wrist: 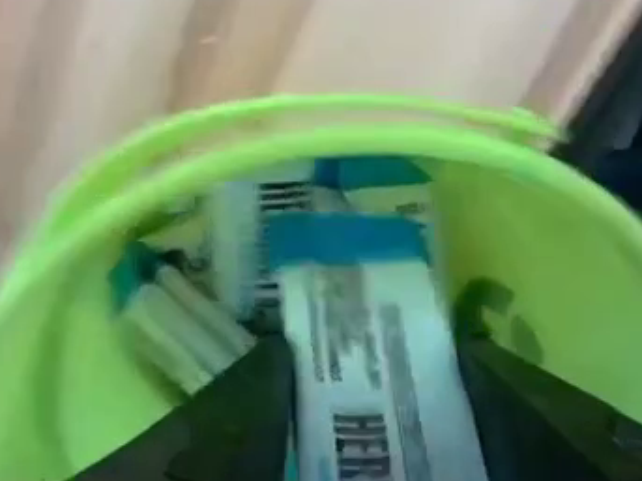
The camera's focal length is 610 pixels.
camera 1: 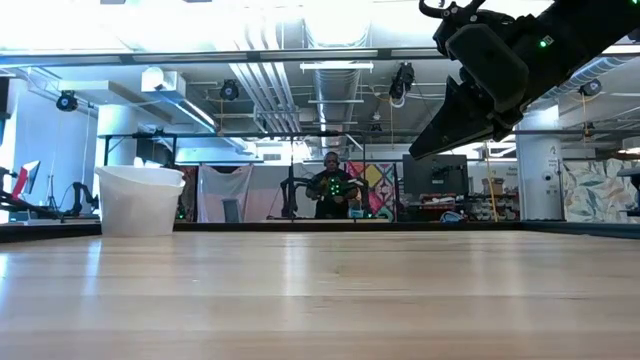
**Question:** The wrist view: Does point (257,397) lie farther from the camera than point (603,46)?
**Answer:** no

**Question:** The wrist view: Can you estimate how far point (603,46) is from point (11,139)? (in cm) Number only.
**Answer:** 18.9

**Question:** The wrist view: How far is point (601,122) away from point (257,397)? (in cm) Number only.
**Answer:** 17.7

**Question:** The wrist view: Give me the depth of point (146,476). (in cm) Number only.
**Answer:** 6.0

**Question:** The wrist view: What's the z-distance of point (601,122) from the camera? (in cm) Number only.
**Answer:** 20.9

